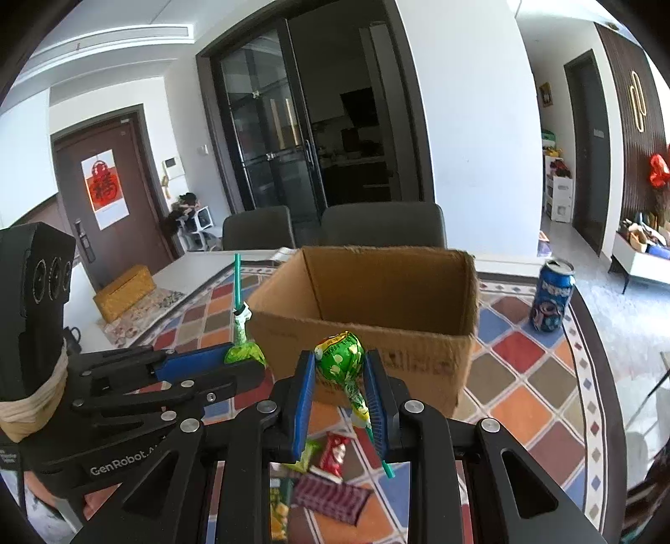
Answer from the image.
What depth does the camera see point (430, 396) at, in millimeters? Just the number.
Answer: 215
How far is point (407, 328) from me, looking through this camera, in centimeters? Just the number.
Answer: 37
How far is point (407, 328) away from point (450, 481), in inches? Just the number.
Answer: 13
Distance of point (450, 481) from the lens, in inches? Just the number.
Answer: 2
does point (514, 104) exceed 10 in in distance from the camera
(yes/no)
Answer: Yes
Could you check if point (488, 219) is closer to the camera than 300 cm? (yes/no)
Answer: Yes
